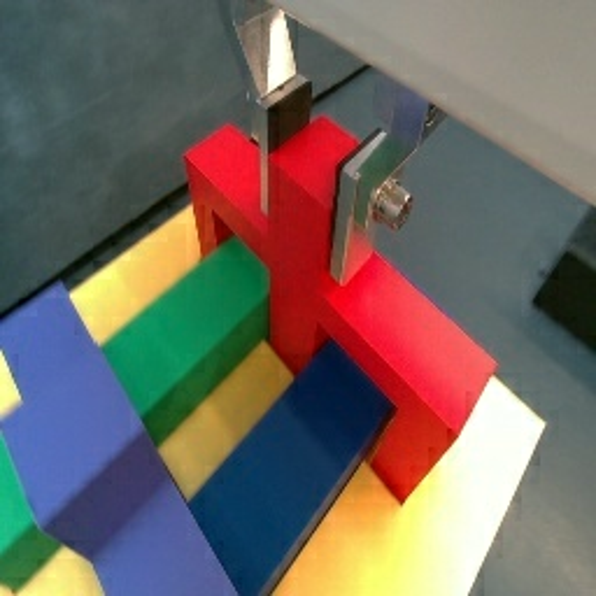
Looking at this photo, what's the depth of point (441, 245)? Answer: Looks like 322 millimeters.
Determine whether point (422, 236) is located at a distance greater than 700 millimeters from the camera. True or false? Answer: False
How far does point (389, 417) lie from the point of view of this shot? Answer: About 167 millimeters from the camera.
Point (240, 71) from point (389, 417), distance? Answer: About 125 millimeters.
